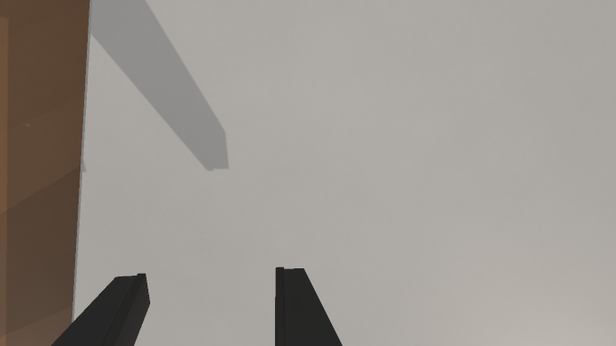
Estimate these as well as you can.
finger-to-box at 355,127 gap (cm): 4.5
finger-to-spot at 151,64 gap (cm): 4.7
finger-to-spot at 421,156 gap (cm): 5.3
